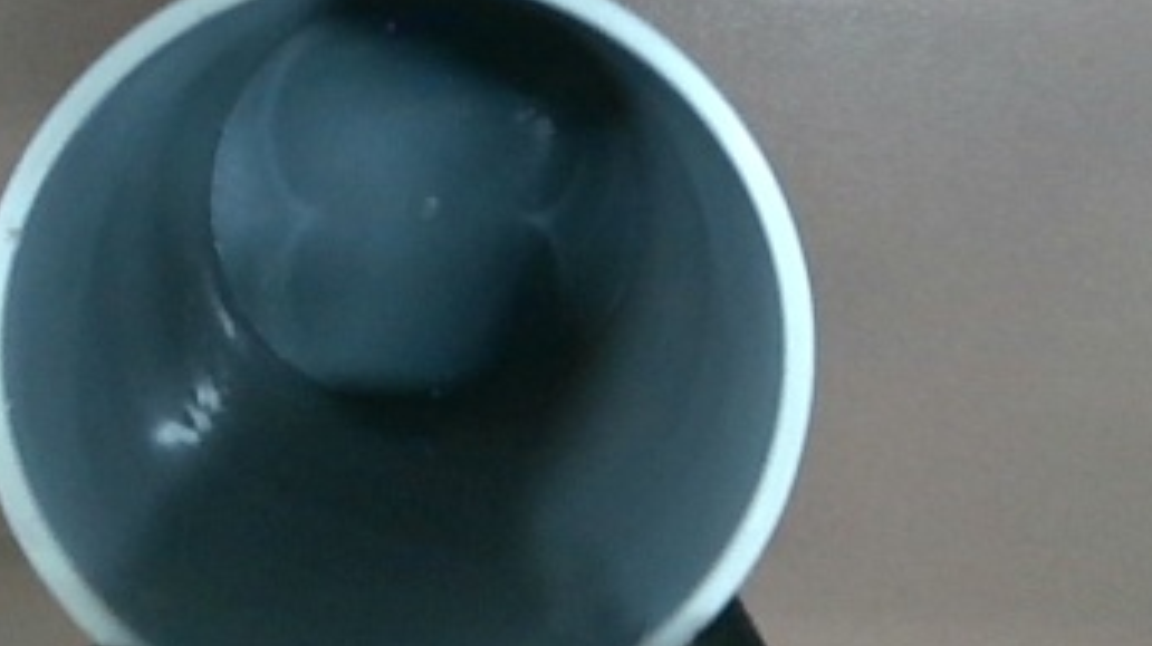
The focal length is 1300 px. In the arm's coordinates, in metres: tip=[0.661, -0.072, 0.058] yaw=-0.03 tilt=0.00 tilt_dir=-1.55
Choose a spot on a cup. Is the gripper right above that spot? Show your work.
Cup: pixel (396, 399)
Spot straight below the gripper: (402, 607)
Offset right in the image ≈ -0.002 m
Offset up in the image ≈ 0.012 m
Image right, in the arm's axes = (cos(yaw), sin(yaw)) = (cos(-0.03), sin(-0.03)) = (1.000, -0.030)
Image up, in the arm's axes = (-sin(yaw), cos(yaw)) = (0.030, 1.000)
Move = offset right × image right + offset up × image up = -0.002 × (1.000, -0.030) + 0.012 × (0.030, 1.000) = (-0.002, 0.012) m
Target = tip + move = (0.661, -0.072) + (-0.002, 0.012) = (0.659, -0.060) m
Length of the move = √((-0.002)² + 0.012²) = 0.012 m
Lined up (within 0.02 m)? 0.012 < 0.02, so yes
